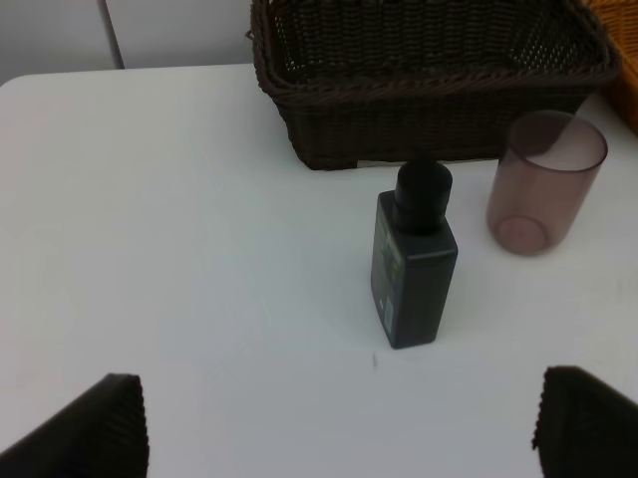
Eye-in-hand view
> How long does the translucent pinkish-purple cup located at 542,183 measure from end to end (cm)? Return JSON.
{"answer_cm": 11.2}
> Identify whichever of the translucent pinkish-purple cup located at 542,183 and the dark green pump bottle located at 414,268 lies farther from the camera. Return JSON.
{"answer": "translucent pinkish-purple cup"}
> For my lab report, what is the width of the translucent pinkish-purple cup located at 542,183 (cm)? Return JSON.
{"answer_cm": 6.4}
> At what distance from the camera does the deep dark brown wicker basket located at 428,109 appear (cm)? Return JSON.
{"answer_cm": 49.1}
